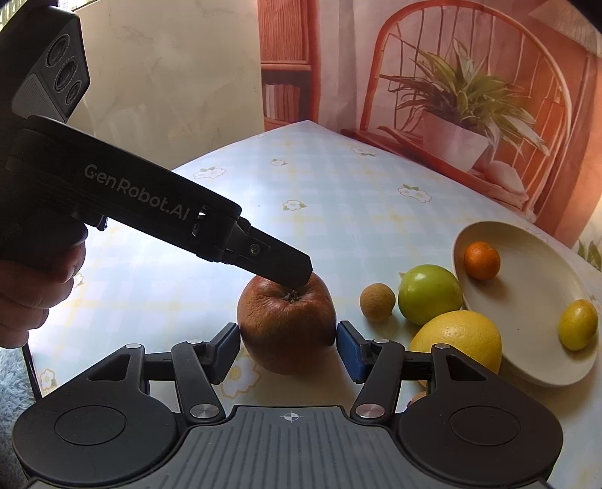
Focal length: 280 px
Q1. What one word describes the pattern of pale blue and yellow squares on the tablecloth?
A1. Checkered

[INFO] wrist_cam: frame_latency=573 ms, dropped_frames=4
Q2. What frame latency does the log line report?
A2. 573 ms

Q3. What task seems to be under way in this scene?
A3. Picking up and sorting fruit

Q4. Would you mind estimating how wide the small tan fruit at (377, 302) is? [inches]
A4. 1.0

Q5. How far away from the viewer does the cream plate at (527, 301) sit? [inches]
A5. 7.8

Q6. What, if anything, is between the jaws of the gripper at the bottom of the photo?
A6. A large, round, reddish-brown fruit is between its jaws.

